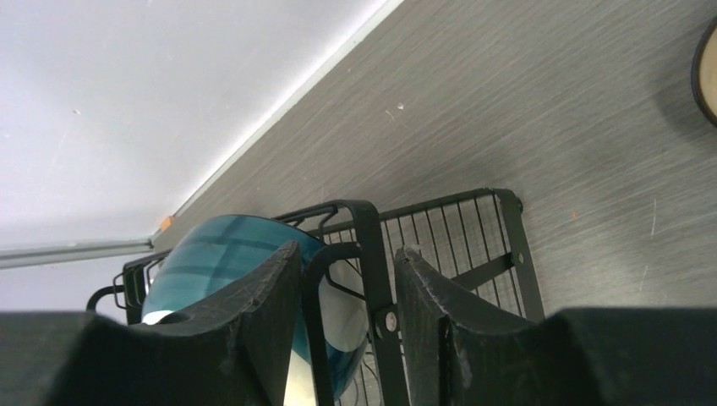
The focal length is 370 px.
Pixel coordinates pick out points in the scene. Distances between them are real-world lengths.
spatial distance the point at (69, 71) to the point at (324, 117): 28.5 cm
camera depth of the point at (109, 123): 47.9 cm
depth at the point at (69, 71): 38.4 cm
